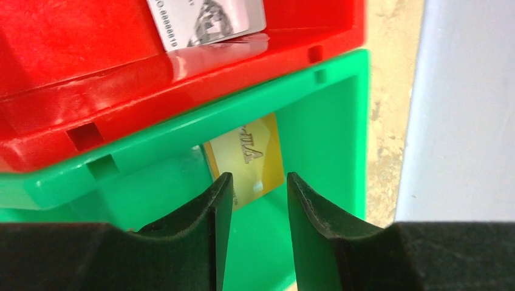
**Is the gold credit card @ column 243, row 151 within a radius of 80 mm around the gripper fingertips?**
Yep.

**What's the horizontal offset of the green plastic tray @ column 319, row 116 from the tool tip in this view? (Unit: millimeters)**
Right: 36 mm.

**remaining fingertip advance to the green plastic tray @ column 319, row 116? (Unit: millimeters)**
34 mm.

